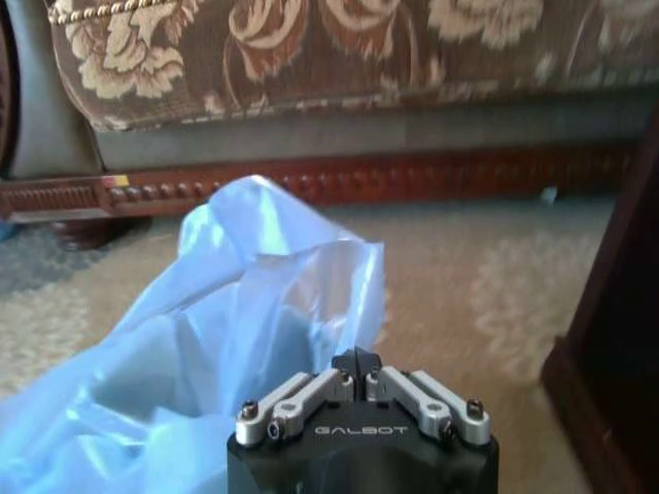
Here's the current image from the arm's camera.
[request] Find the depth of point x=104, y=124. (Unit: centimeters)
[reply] 62.4
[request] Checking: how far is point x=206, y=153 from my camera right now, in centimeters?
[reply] 72.7
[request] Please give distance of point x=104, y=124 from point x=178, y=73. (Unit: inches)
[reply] 7.0
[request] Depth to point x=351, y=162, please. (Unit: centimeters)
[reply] 72.8
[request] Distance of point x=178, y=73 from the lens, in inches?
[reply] 22.7
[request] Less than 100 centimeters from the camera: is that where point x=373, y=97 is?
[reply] yes
